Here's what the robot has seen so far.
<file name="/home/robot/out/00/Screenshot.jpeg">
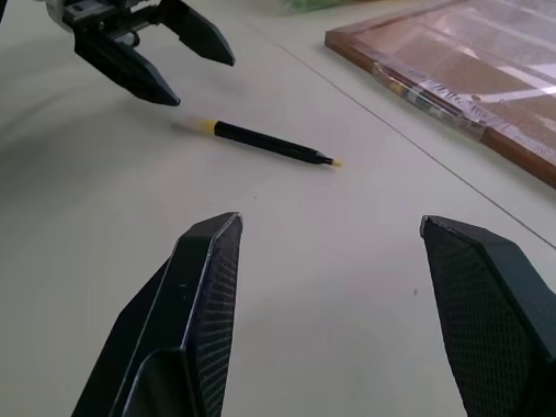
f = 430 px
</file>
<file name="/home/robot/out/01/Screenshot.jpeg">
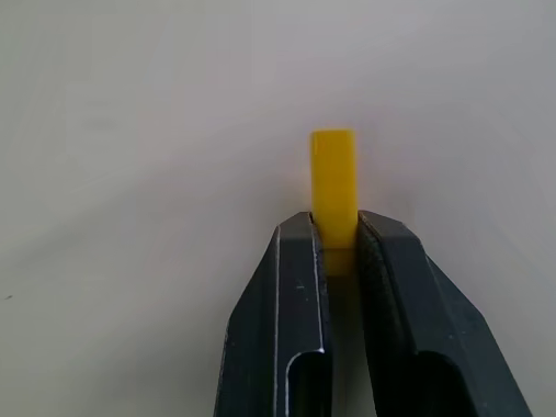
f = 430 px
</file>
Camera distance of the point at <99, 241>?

11.0 cm

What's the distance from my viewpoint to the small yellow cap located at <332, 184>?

9.1 cm

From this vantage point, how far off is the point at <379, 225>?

8.3 cm

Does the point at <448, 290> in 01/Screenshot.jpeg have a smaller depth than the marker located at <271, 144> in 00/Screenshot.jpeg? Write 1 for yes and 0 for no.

1

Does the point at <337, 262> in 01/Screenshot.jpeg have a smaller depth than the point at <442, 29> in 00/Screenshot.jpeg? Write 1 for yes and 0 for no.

1

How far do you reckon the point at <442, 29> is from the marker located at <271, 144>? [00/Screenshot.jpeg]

32.0 cm

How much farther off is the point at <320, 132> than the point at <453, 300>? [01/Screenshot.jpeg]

2.7 cm

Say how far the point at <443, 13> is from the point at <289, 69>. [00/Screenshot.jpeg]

25.1 cm

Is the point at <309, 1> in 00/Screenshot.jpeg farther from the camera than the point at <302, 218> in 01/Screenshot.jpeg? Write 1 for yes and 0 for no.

1

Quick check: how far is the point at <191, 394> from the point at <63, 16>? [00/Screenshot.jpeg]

32.5 cm

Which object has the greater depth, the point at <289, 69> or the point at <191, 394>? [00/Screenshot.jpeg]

the point at <289, 69>

